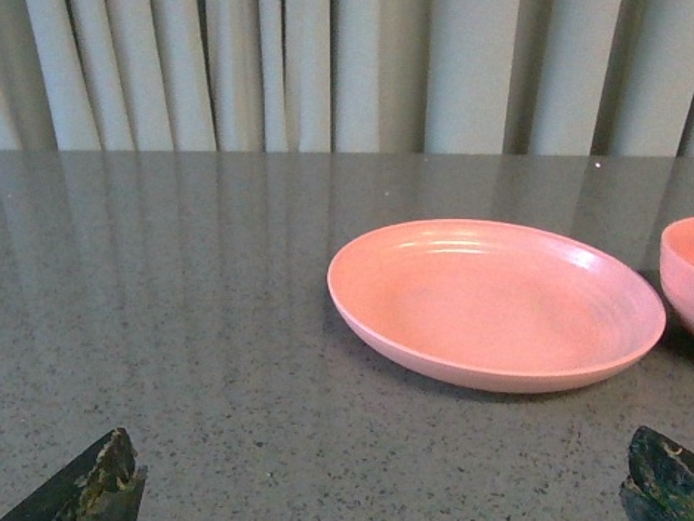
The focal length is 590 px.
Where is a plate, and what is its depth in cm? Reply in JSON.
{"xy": [496, 305], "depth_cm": 37.9}
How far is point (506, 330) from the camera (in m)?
0.354
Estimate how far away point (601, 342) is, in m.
0.337
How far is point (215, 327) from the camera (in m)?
0.362
